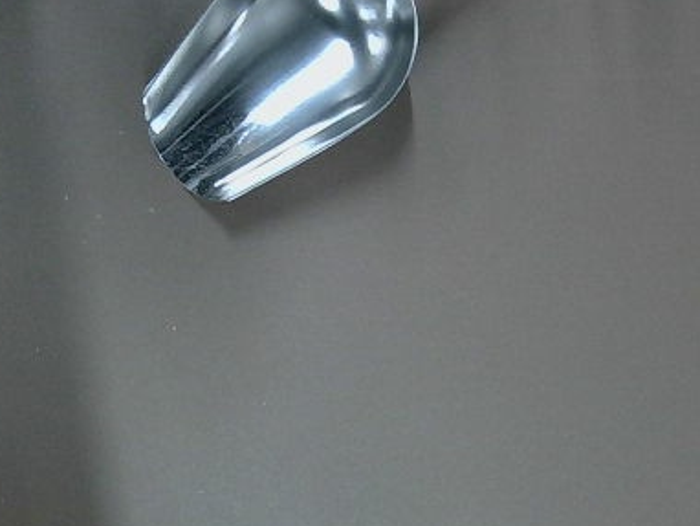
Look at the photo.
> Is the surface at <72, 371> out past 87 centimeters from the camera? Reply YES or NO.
NO
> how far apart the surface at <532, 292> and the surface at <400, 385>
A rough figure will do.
9 centimeters
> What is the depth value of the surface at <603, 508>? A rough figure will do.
45 centimeters
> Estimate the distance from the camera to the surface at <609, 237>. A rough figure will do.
46 centimeters
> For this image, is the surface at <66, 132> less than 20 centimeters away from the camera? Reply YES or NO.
NO
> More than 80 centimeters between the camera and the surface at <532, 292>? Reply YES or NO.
NO
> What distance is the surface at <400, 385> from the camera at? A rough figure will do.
44 centimeters
